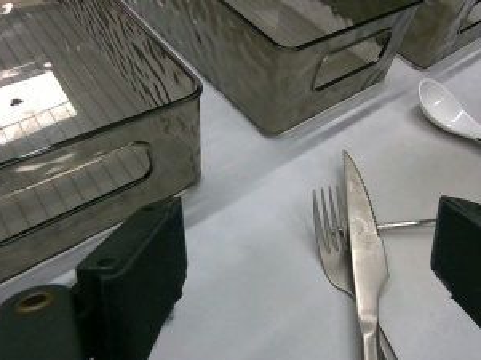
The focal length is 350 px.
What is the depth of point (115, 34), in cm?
23.9
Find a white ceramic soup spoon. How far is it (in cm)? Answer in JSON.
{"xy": [441, 108], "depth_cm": 29.7}
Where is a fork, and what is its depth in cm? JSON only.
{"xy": [331, 239], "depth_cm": 21.7}
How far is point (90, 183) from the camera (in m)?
0.22
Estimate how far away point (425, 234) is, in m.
0.23
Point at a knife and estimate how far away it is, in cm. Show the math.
Location: (368, 256)
Opposite edges: (353, 268), (385, 265)
Span in the image = √((385 - 353)² + (268 - 265)²) = 32 px
Real span ≈ 2.0 cm
Distance = focal length × real span / span in the image = 350 × 2.0 / 32 = 21.9 cm
